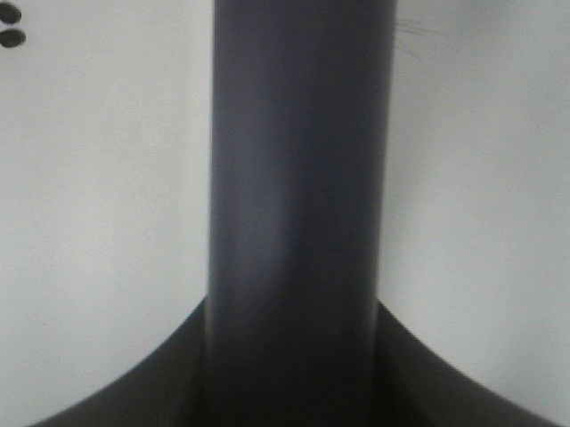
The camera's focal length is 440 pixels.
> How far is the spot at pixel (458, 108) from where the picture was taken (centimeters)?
The range from the camera to the spot at pixel (458, 108) is 23 cm.
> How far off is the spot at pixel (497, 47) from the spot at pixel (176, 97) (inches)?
The distance separating the spot at pixel (176, 97) and the spot at pixel (497, 47) is roughly 6 in.
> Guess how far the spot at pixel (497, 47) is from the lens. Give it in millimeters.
From where the picture was taken, the spot at pixel (497, 47) is about 218 mm away.
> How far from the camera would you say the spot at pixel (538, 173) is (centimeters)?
Along the camera's viewing axis, the spot at pixel (538, 173) is 24 cm out.
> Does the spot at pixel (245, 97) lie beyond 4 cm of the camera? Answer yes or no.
yes
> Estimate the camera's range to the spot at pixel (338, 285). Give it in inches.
Relative to the camera, the spot at pixel (338, 285) sits at a depth of 3 in.
